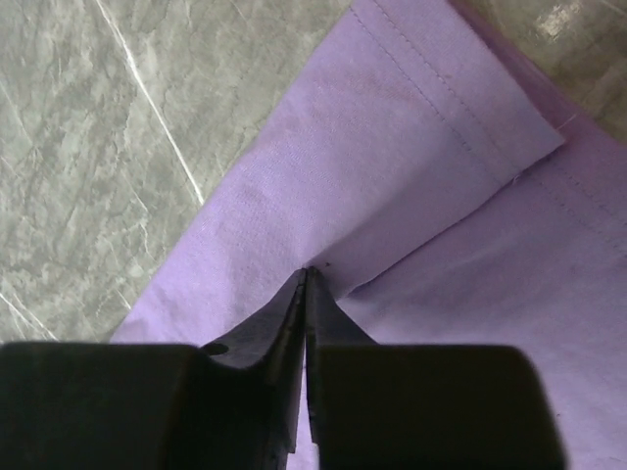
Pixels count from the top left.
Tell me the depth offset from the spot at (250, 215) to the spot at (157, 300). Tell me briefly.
Close to 3.2 cm.
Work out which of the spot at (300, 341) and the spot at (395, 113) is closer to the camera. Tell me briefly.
The spot at (300, 341) is the nearer one.
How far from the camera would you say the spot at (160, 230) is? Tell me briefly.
I'd say 17.5 cm.
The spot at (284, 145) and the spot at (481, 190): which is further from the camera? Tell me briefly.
The spot at (284, 145) is further.
